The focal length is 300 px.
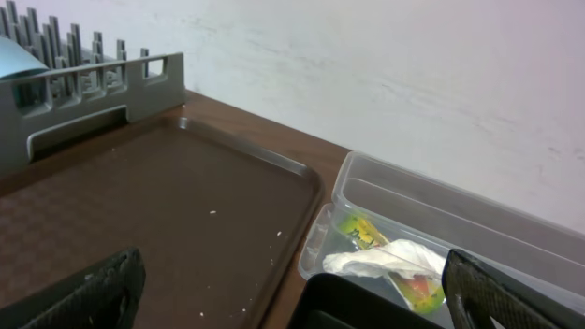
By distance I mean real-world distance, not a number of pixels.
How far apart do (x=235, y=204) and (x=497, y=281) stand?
33.2 cm

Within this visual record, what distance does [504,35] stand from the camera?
46.9cm

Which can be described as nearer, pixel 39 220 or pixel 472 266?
pixel 472 266

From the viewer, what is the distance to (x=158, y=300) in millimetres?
250

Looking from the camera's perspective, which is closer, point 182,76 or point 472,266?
point 472,266

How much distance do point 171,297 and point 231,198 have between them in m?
0.151

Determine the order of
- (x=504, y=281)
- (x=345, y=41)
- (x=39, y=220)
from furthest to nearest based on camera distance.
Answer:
(x=345, y=41) → (x=39, y=220) → (x=504, y=281)

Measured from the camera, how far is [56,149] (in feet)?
1.228

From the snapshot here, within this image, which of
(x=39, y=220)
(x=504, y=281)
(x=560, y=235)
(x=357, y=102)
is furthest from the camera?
(x=357, y=102)

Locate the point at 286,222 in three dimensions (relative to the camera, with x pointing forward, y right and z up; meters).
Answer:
(0.374, -0.007, -0.072)

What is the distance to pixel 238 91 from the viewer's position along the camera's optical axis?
64.1 centimetres

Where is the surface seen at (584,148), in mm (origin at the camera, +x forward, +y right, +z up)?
(495, 475, 27)

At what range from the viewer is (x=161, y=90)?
0.532 metres

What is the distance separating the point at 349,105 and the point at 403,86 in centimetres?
10.2

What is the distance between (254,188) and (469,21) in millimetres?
423

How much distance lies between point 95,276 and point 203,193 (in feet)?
1.024

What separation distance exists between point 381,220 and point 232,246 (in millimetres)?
158

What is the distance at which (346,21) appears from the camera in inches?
20.81

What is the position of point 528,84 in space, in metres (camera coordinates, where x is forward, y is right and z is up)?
(0.485, 0.377, 0.128)

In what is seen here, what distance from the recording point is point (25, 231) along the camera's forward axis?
0.891 ft

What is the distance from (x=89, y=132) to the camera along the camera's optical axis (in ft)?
1.362

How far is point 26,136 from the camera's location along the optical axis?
0.336m

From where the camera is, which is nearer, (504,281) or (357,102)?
(504,281)
